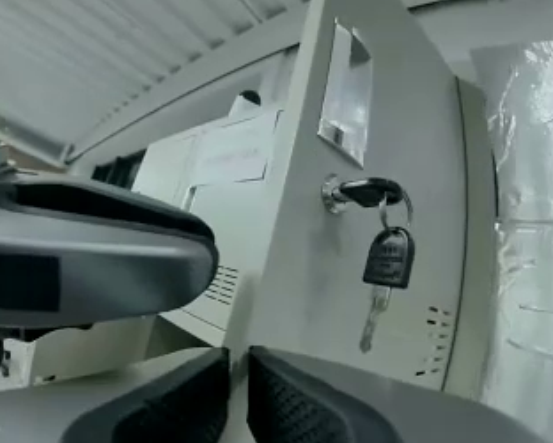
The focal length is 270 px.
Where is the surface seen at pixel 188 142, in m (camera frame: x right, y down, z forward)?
(-0.238, -0.218, 0.696)

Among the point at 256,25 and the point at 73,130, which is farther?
the point at 73,130

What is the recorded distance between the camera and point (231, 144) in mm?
575

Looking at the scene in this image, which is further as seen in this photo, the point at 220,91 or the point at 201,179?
the point at 220,91

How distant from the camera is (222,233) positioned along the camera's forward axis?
50.0cm

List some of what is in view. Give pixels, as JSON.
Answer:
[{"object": "open door", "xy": [392, 132]}]

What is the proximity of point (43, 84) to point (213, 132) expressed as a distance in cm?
324.5

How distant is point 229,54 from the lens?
1.571 meters

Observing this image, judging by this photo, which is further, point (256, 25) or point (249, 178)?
point (256, 25)

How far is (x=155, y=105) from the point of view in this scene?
2.115 meters

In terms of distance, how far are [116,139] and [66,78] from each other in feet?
2.921

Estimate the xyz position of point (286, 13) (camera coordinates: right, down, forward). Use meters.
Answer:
(0.089, -1.184, 1.311)

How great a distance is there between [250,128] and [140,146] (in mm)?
2779

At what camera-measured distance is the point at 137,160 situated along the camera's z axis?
10.063 feet

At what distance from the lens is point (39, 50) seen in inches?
65.88

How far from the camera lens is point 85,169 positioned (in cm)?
374.2

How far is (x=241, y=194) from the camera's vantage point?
50.5 cm

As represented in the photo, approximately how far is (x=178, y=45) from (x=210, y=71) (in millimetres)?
353
